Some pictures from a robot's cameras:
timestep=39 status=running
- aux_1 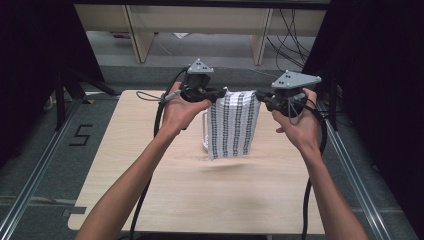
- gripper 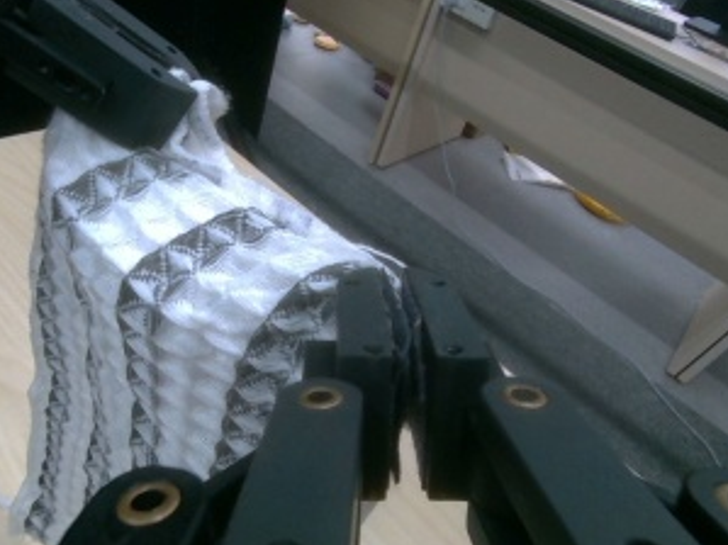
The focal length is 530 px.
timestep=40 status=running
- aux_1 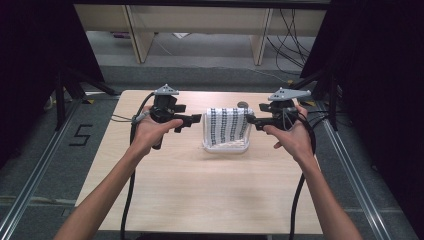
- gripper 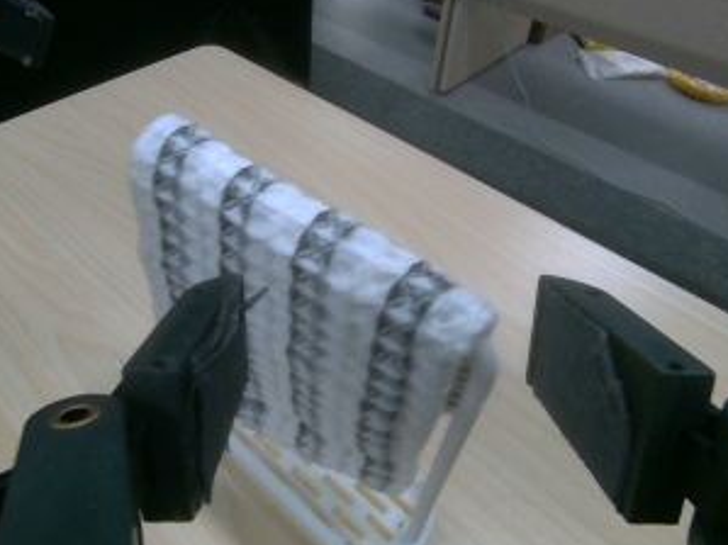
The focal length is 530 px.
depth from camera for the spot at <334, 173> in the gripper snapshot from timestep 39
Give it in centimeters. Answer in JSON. {"value_cm": 187.9}
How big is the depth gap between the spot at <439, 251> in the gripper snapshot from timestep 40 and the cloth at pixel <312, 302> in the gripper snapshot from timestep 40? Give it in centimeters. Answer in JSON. {"value_cm": 27.0}
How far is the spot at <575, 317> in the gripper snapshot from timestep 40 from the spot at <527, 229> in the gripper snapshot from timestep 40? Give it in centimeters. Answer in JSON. {"value_cm": 39.4}
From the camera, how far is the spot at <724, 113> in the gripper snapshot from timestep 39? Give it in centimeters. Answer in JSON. {"value_cm": 86.5}
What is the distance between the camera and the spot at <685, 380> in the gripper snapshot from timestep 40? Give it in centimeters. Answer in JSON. {"value_cm": 6.8}
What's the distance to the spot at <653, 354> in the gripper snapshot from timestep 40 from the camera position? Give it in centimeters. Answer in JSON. {"value_cm": 7.2}
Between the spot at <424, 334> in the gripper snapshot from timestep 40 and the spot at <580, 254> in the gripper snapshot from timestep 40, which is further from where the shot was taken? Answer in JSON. {"value": "spot at <580, 254> in the gripper snapshot from timestep 40"}
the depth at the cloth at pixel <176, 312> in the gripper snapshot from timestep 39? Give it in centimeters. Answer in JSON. {"value_cm": 9.5}
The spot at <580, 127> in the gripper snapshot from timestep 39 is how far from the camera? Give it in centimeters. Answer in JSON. {"value_cm": 149.7}
